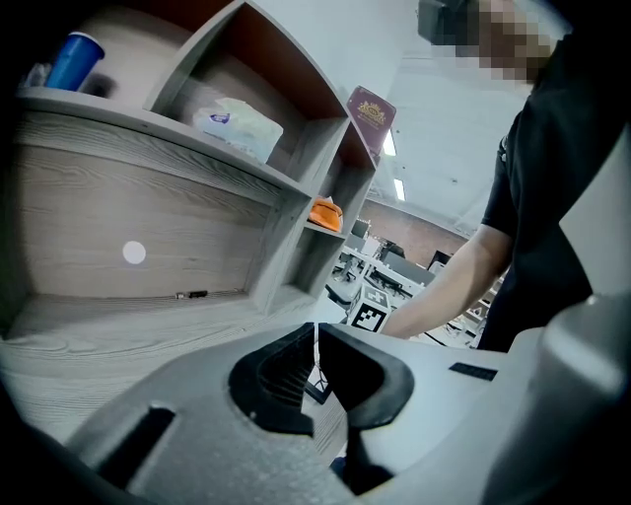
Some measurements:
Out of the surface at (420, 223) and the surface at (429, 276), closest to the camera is the surface at (429, 276).
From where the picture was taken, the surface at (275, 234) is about 0.38 m away.
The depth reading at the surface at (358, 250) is 2.72 m.
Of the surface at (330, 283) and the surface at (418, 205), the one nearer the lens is the surface at (330, 283).
